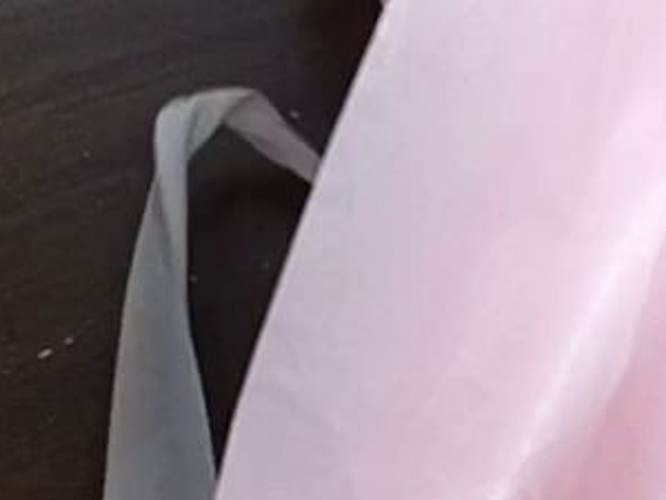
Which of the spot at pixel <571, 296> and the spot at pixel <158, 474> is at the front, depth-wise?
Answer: the spot at pixel <571, 296>
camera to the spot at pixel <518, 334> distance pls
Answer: 9.6 centimeters
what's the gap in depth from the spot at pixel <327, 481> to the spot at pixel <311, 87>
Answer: 9.5 centimeters
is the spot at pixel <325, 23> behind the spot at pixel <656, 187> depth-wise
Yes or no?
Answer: yes
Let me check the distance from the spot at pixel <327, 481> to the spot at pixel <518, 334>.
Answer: 3.2 centimeters
